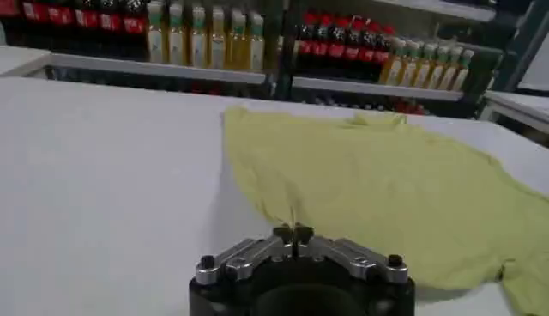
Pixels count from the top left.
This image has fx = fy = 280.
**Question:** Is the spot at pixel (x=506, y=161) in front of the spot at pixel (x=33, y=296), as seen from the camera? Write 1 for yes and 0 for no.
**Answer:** 0

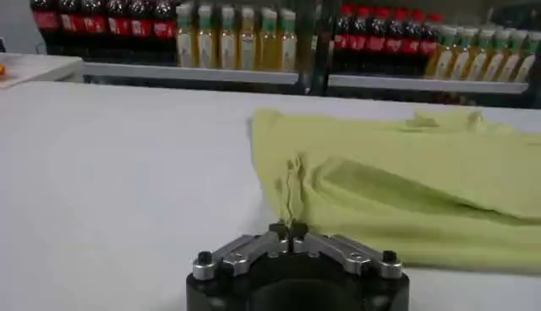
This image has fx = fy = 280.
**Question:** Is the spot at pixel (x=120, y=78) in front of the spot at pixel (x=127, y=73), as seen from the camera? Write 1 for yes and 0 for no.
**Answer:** 0

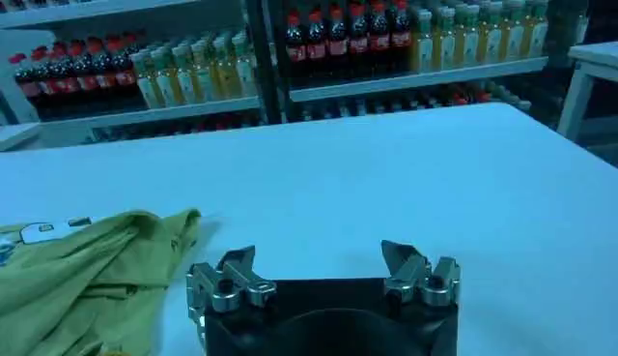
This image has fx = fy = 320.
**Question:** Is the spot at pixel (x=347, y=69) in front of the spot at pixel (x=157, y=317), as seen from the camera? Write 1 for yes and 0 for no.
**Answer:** 0

